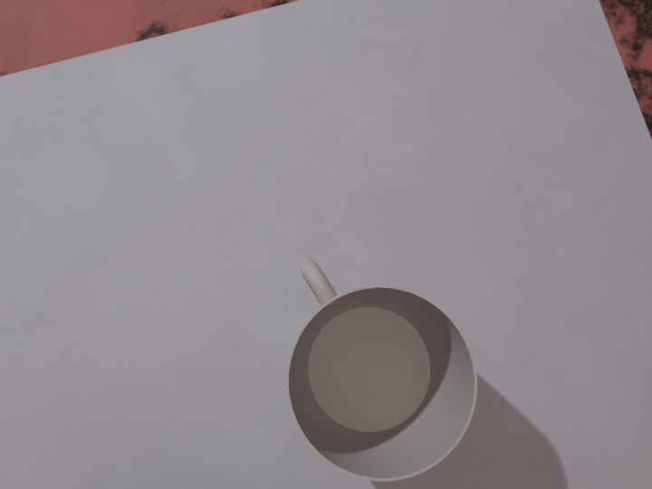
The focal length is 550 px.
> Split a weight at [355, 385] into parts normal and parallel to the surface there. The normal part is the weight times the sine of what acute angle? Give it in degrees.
90
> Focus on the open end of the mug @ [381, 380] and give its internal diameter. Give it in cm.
9.1
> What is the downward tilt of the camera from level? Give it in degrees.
81
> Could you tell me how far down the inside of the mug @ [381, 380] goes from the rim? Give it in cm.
7.9
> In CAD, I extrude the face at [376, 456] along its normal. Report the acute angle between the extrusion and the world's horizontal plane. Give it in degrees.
4
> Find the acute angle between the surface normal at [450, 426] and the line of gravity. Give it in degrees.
89
